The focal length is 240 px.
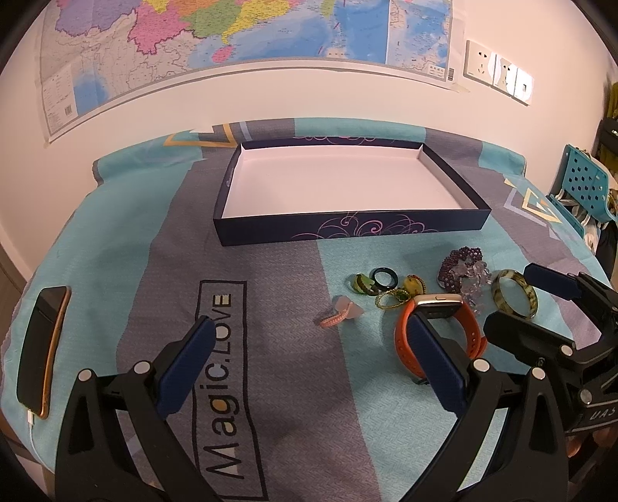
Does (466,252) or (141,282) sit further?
(466,252)

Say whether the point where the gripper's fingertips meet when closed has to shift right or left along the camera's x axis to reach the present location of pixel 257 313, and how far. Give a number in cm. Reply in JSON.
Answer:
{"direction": "left", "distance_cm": 3.8}

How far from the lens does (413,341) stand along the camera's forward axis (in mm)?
98

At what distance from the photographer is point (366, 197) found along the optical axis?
0.27 m

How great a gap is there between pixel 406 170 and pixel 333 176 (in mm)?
119

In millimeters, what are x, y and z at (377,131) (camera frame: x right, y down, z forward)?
(121, -213, 380)

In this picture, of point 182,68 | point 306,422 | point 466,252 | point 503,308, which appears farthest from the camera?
point 182,68

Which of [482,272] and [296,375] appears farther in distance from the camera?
[482,272]

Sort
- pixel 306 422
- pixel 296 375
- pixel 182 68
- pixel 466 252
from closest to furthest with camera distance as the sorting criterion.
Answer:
pixel 306 422, pixel 296 375, pixel 466 252, pixel 182 68

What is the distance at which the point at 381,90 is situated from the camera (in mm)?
343

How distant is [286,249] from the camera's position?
20.9 cm

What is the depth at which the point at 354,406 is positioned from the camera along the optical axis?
11.8 centimetres

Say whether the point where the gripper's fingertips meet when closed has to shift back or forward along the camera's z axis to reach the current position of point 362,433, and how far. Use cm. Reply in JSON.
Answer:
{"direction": "back", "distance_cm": 2.6}

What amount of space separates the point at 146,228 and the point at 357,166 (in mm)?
287

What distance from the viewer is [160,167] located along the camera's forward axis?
0.35m

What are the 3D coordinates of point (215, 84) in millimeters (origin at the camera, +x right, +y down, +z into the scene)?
(-161, -278, 307)

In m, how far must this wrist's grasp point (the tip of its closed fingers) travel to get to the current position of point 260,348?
0.05

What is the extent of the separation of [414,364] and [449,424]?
0.05m

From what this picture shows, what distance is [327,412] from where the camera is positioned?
115 millimetres

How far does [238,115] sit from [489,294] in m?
0.44

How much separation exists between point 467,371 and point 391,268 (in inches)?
5.39

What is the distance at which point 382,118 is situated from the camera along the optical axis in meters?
0.38

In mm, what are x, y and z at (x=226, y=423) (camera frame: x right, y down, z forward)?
(-49, 103, 106)

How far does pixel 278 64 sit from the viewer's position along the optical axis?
0.30 metres

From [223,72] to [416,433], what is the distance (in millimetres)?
495

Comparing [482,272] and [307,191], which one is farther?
[307,191]

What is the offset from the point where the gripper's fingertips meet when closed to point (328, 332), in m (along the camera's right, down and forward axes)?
(0.013, 0.022, 0.024)
